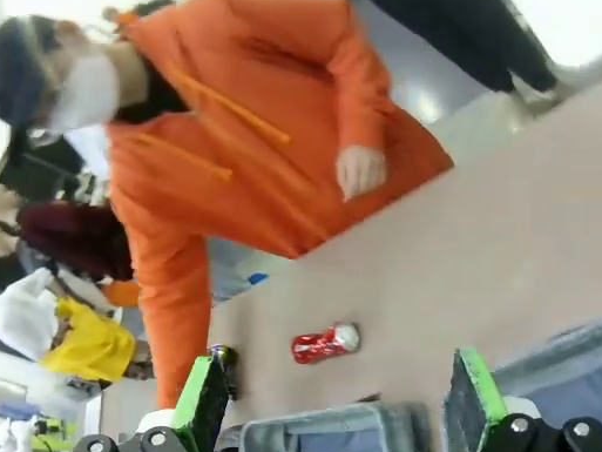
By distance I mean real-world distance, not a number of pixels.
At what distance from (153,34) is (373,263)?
0.535m

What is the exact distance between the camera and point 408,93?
195.5 cm

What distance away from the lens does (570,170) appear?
18.61 inches

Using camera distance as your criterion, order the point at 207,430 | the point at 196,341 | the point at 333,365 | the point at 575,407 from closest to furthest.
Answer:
the point at 207,430
the point at 575,407
the point at 333,365
the point at 196,341

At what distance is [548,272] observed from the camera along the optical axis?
45.6 cm

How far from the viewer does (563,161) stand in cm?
48.5

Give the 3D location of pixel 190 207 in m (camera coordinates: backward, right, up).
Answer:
(-0.736, -0.195, 0.034)

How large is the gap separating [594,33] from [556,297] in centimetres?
42.9

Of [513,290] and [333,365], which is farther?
[333,365]

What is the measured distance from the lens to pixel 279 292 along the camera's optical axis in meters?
0.890

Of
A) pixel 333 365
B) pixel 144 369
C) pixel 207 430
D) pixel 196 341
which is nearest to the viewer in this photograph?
pixel 207 430

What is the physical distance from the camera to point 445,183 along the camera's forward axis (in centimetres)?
63.9

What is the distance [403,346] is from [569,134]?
0.387 metres

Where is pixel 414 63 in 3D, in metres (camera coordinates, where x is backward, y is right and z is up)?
(-1.993, 0.563, 0.824)

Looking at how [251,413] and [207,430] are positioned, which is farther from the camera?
[251,413]

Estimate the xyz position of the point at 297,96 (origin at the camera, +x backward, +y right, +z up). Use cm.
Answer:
(-69.7, -0.7, 21.8)

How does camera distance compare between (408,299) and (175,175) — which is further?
(175,175)

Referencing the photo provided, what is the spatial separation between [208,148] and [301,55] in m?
0.221

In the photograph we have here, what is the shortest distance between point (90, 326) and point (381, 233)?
83.18 inches

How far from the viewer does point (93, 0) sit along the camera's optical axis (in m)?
3.108

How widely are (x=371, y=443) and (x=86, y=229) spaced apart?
1700 mm

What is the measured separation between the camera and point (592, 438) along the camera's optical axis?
0.073 metres

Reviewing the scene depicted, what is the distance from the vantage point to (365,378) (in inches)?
24.55
